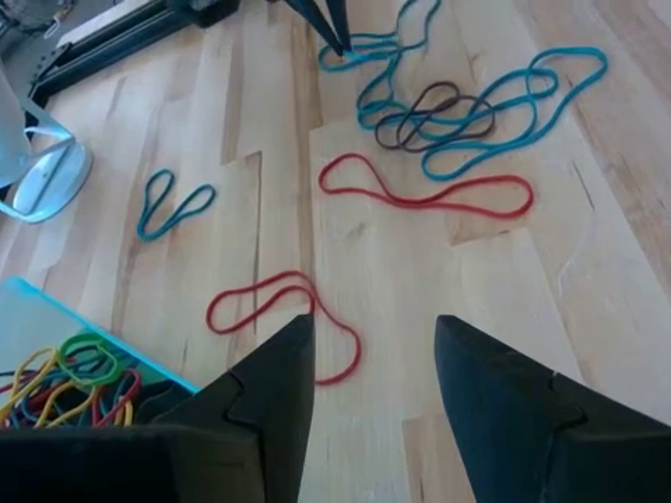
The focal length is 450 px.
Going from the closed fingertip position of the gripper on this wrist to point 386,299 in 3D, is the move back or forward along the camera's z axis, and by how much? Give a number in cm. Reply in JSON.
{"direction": "forward", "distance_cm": 15.4}

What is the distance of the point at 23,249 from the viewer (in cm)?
46.0

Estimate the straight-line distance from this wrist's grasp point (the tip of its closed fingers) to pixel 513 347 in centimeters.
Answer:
14.0

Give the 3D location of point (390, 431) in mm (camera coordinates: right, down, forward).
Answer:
(28, 90, 226)

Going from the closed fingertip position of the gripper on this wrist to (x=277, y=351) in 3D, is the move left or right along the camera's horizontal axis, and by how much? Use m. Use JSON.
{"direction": "left", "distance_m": 0.021}

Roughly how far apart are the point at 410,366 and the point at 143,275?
234mm

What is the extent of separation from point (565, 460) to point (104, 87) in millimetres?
661

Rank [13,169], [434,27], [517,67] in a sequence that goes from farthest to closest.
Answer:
[13,169]
[434,27]
[517,67]

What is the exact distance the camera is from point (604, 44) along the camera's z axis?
29.1cm

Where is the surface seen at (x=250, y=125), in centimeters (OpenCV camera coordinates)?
(-7.6, -11.3, 40.6)

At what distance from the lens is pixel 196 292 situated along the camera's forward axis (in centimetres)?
32.9

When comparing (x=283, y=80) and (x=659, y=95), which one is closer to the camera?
(x=659, y=95)

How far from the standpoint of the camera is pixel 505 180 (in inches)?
10.66

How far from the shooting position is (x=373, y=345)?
25.3cm

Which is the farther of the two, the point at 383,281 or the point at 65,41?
the point at 65,41

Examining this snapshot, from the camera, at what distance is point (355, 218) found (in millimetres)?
303

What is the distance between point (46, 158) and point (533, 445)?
1.892 ft

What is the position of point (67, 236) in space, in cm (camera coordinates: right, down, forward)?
(-26.0, -1.4, 43.7)

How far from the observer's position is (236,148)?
39.6 centimetres

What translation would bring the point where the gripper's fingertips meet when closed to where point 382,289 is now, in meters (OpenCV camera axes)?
(0.018, 0.003, 0.159)

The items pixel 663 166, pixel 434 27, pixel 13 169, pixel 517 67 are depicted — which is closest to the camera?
pixel 663 166

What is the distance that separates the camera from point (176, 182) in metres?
0.408

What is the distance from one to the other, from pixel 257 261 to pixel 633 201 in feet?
0.751

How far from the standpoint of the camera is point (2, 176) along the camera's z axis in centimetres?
44.9

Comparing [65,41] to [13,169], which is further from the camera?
[65,41]

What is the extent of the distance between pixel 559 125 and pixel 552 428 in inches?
10.30

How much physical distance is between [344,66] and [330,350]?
254 millimetres
